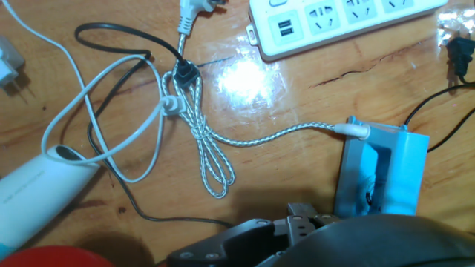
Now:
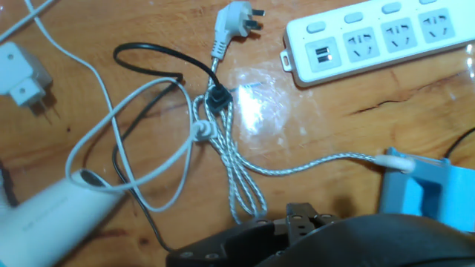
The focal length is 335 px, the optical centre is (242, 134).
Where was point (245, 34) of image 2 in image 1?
[210, 9]
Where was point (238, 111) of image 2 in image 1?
[207, 86]
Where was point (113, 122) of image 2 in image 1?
[86, 100]
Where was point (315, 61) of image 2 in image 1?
[278, 35]
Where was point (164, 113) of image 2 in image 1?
[135, 89]
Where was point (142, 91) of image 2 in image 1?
[112, 69]
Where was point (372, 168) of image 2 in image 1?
[334, 136]
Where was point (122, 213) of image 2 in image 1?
[100, 185]
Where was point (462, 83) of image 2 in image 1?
[423, 51]
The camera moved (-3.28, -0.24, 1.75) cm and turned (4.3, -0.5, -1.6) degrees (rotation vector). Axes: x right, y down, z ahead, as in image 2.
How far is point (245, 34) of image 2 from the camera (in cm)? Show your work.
Same point in image 1: (210, 9)
Lens distortion: small
Corrected for the turn = (210, 9) rotated by (-4.3, 0.5, 1.6) degrees = (217, 36)
Parallax in x = 217 - 245 = -28 px
Pixels from centre = 217 - 242 = -25 px
Depth = (focal length * move right - pixels from centre * move ahead) / parallax = (335 * (-3.28) - (-25) * 1.75) / (-28) = (-1098.8 - (-43.75)) / (-28) = -1055.05 / (-28) = 37.7 cm
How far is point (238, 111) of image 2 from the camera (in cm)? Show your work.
Same point in image 1: (207, 86)
Lens distortion: small
Corrected for the turn = (207, 86) rotated by (-4.3, 0.5, 1.6) degrees = (211, 111)
Parallax in x = 211 - 238 = -27 px
Pixels from centre = 211 - 242 = -31 px
Depth = (focal length * move right - pixels from centre * move ahead) / parallax = (335 * (-3.28) - (-31) * 1.75) / (-27) = (-1098.8 - (-54.25)) / (-27) = -1044.55 / (-27) = 38.7 cm
